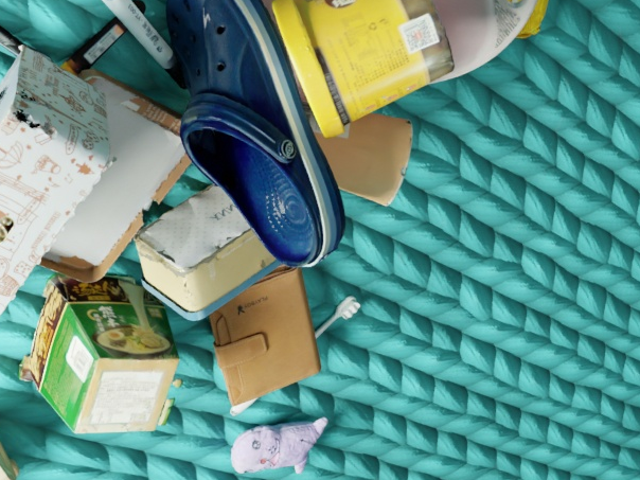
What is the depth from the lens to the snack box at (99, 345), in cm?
86.6
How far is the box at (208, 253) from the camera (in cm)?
85.8
